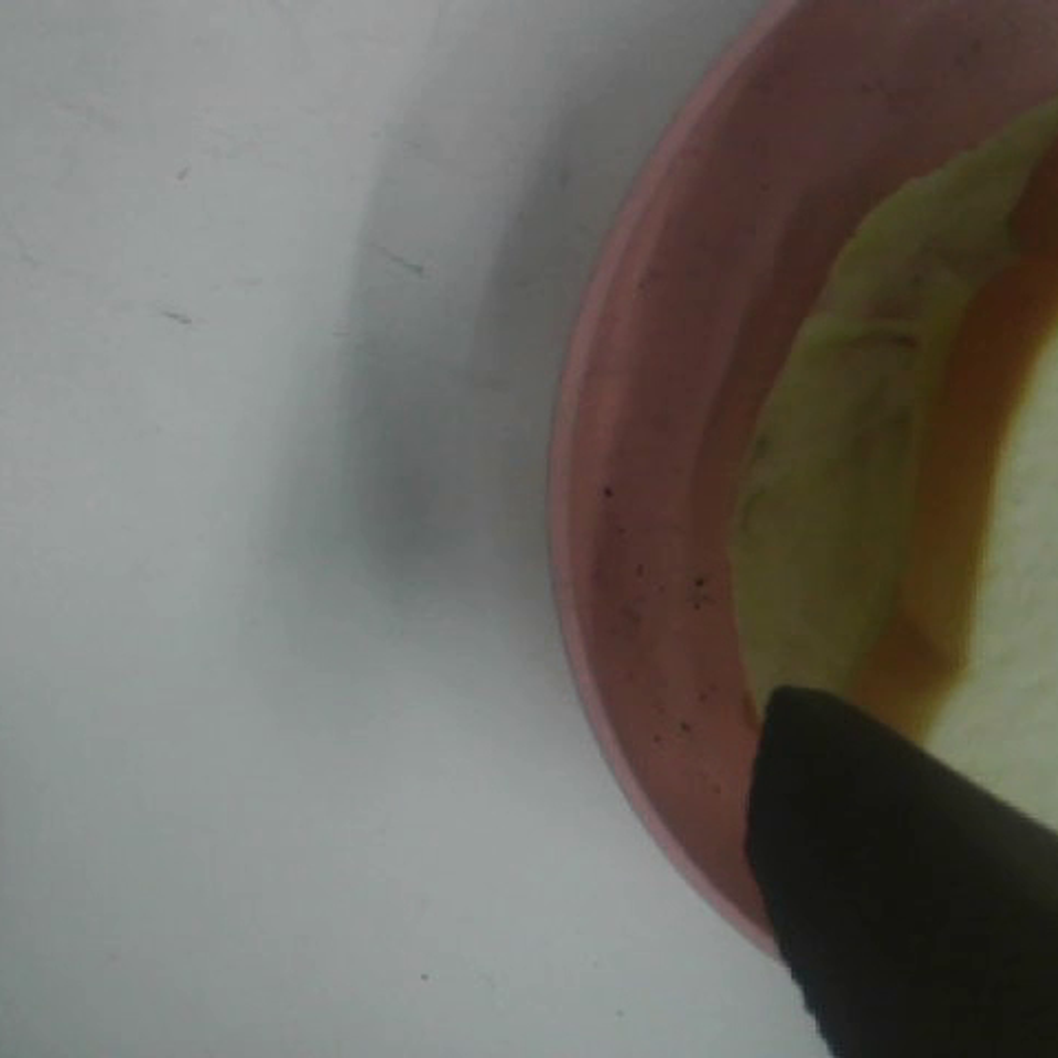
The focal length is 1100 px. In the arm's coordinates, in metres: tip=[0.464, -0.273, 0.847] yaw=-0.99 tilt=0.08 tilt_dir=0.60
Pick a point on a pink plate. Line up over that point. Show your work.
Pink plate: pixel (845, 98)
Going straight down, the gripper lands at: (357, 510)
Offset right in the picture ~ 0.085 m
Offset up in the picture ~ 0.076 m
Picture right, in the arm's axes = (cos(yaw), sin(yaw)) = (cos(-0.99), sin(-0.99)) = (0.549, -0.836)
Picture up, in the arm's axes = (-sin(yaw), cos(yaw)) = (0.836, 0.549)
Move = offset right * picture right + offset up * picture up = 0.085 * (0.549, -0.836) + 0.076 * (0.836, 0.549) = (0.110, -0.029) m
Goal = tip + move = (0.464, -0.273) + (0.110, -0.029) = (0.574, -0.302) m
Length of the move = sqrt(0.110**2 + (-0.029)**2) = 0.114 m
Lined up before moving (within 0.02 m)? 0.114 >= 0.02, so no
